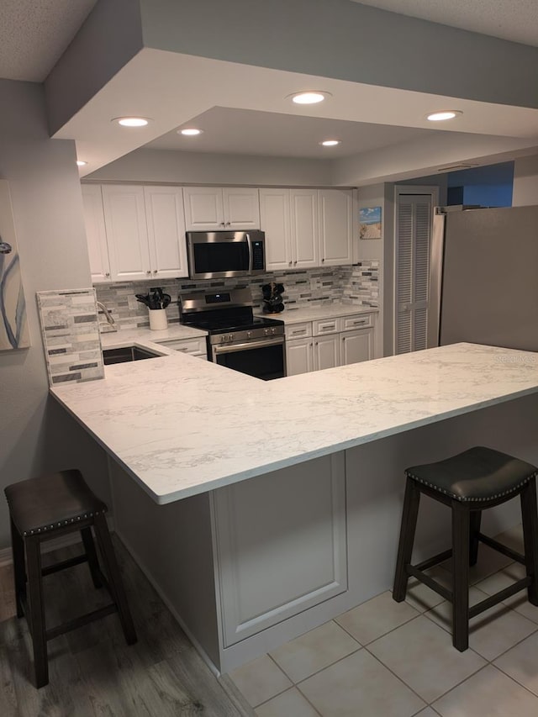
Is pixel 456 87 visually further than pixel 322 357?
No

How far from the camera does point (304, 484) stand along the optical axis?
189 centimetres

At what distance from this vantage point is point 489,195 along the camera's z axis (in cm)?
950

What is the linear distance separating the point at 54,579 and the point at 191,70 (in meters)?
2.24

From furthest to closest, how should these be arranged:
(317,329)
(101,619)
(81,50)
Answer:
(317,329), (101,619), (81,50)

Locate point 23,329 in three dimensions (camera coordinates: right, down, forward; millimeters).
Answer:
(-1116, -134, 2348)

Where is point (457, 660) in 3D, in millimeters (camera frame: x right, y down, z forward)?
(668, 1068, 1825)

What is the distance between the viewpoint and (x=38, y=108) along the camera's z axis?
2.25 meters

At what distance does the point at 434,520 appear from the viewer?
7.65 feet

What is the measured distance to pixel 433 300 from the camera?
3023mm

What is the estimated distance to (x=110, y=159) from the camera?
277 cm

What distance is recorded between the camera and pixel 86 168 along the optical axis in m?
3.02

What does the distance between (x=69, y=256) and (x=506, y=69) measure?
2.06m

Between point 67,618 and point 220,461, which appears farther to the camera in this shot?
point 67,618

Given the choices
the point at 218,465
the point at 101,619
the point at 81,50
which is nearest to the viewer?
the point at 218,465

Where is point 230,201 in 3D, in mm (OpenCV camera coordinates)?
(-334, -1374, 4508)

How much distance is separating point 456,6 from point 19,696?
2766 mm

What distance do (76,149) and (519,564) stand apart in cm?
281

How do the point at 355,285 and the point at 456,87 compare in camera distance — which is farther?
the point at 355,285

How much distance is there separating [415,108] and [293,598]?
200cm

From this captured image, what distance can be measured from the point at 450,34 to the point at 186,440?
5.85ft

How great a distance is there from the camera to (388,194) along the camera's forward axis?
4938 millimetres

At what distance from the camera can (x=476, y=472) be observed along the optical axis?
1918mm
